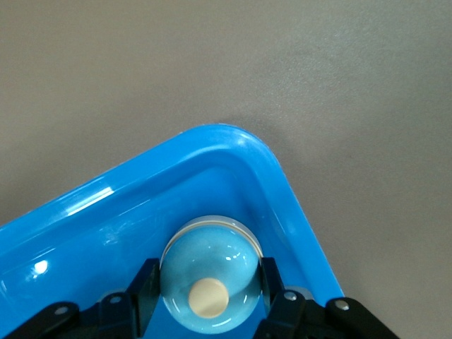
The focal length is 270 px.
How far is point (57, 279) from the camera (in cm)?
17.5
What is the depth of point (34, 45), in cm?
16.9
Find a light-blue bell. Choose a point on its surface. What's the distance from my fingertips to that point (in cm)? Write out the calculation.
Where the fingertips would meet: at (209, 270), depth: about 16.4 cm
Light-blue bell: at (212, 272), depth: about 12.8 cm
Forward = object depth - fingertip depth = 12.8 - 16.4 = -3.6 cm
Right of the fingertips: about 0.4 cm
Down from the fingertips: about -1.2 cm
Straight-line distance = sqrt(forward^2 + right^2 + down^2) = sqrt((-3.6)^2 + 0.4^2 + (-1.2)^2) = 3.8 cm
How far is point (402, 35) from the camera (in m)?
0.17
